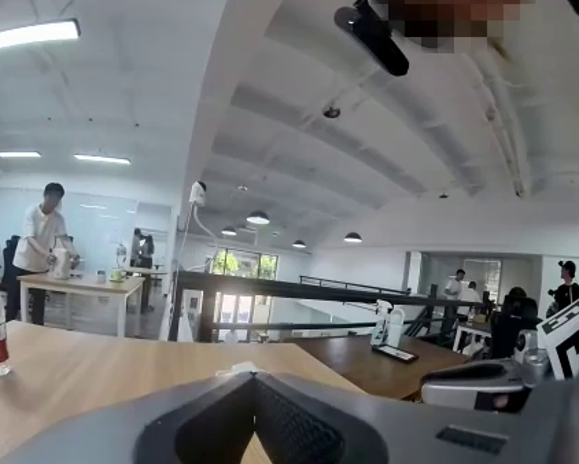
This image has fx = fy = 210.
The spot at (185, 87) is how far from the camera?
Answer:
Estimated at 2735 millimeters.
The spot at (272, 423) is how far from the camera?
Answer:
Estimated at 63 millimeters.
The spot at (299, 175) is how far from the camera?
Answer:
Estimated at 4999 millimeters.
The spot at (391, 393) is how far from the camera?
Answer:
Estimated at 500 millimeters.
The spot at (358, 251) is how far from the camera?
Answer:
Estimated at 6097 millimeters.
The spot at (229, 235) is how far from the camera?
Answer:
Estimated at 6255 millimeters.
